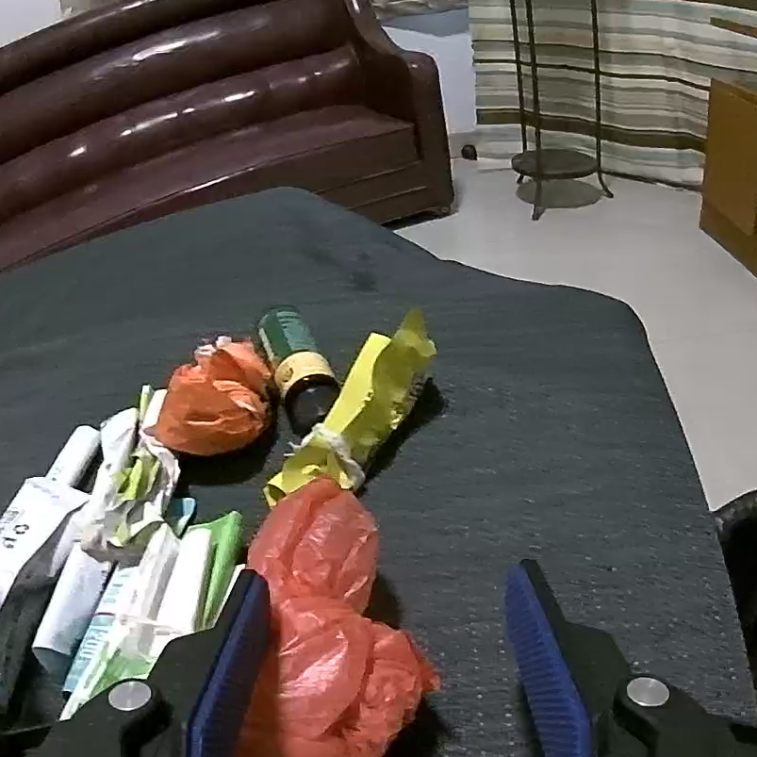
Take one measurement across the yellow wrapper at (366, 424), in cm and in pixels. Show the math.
Real size ≈ 2.4 cm
Opposite edges: (334, 401), (388, 439)
Size in the image = √((388 − 334)² + (439 − 401)²) = 66 px
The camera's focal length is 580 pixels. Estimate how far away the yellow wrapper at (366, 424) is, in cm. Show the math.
Depth = focal length × real size ÷ size in the image = 580 × 2.4 ÷ 66 = 21.1 cm
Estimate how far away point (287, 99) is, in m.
1.73
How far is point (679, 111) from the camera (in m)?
1.55
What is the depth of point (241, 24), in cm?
161.1
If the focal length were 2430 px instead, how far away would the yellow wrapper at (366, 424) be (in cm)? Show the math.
Depth = focal length × real size ÷ size in the image = 2430 × 2.4 ÷ 66 = 88.4 cm
